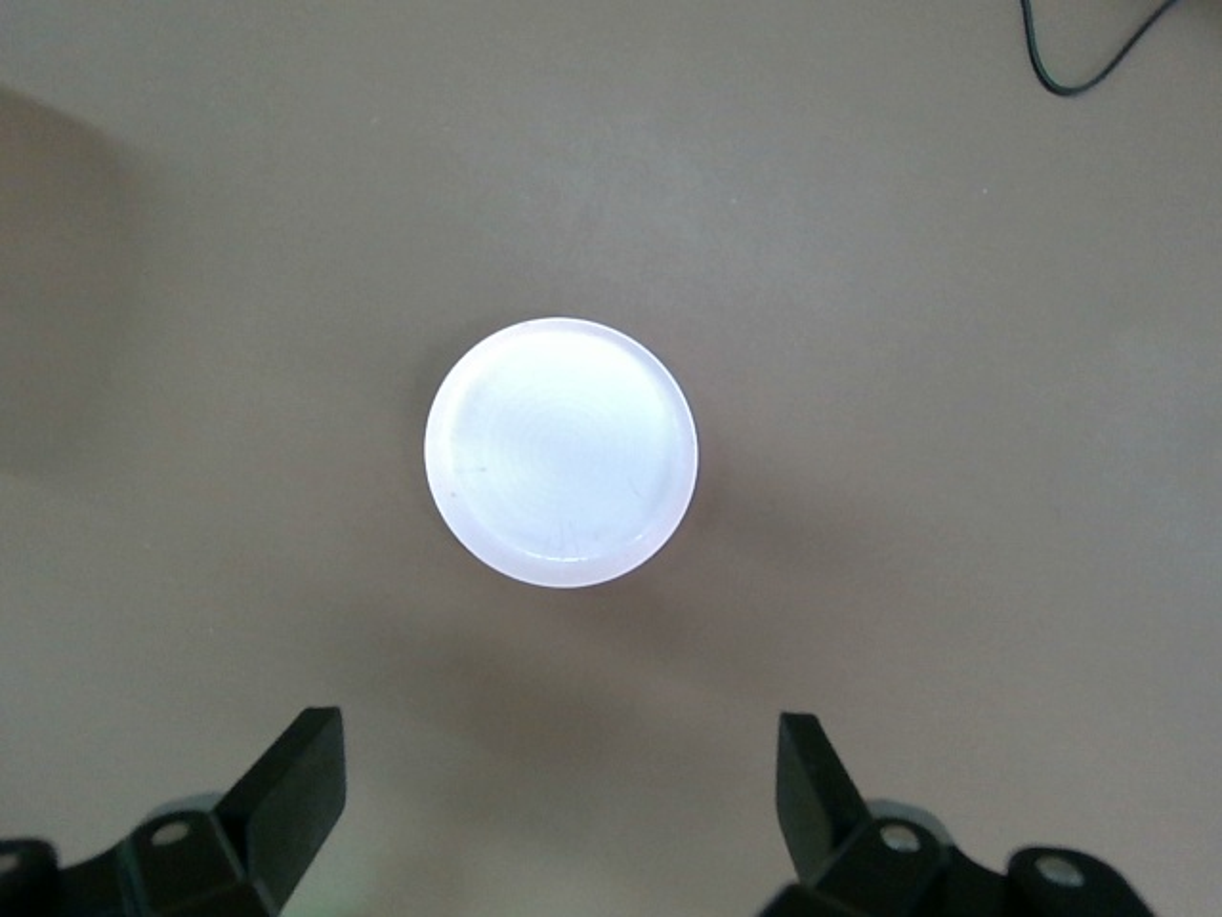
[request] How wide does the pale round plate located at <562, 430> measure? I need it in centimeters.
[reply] 18.6 centimeters
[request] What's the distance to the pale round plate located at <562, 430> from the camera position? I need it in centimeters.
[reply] 51.1 centimeters
